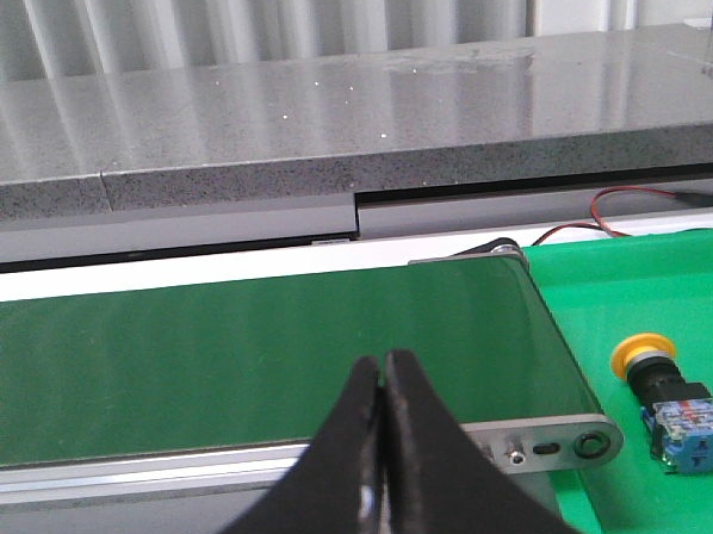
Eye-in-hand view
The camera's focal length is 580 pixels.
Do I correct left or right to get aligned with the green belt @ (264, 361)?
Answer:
Left
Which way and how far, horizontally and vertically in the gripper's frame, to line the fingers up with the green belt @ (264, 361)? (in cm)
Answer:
Left by 5.8 centimeters, down by 8.3 centimeters
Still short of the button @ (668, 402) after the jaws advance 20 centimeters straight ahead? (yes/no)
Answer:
No
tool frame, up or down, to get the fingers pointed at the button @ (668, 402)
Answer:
Down
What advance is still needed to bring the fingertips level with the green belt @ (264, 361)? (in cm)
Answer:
Around 14.6 centimeters
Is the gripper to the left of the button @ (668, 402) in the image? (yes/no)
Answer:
Yes
